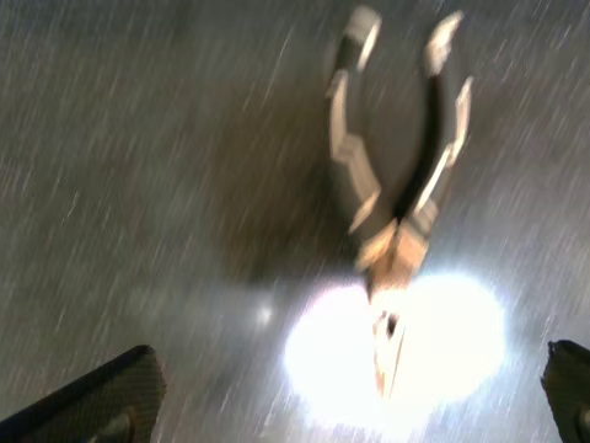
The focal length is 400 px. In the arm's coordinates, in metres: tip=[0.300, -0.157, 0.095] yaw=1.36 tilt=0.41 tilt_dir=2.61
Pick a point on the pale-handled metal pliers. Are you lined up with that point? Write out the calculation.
Pale-handled metal pliers: at (392, 261)
Spot straight below the gripper: (331, 287)
Error right in the image ≈ 0.025 m
Error up in the image ≈ 0.014 m
Image right, in the arm's axes = (cos(yaw), sin(yaw)) = (cos(1.36), sin(1.36)) = (0.209, 0.978)
Image up, in the arm's axes = (-sin(yaw), cos(yaw)) = (-0.978, 0.209)
Move = error right × image right + error up × image up = 0.025 × (0.209, 0.978) + 0.014 × (-0.978, 0.209) = (-0.008, 0.027) m
New position = tip + move = (0.300, -0.157) + (-0.008, 0.027) = (0.292, -0.130) m
Length of the move = √((-0.008)² + 0.027²) = 0.028 m
Lined up (within 0.02 m)? 0.028 ≥ 0.02, so no
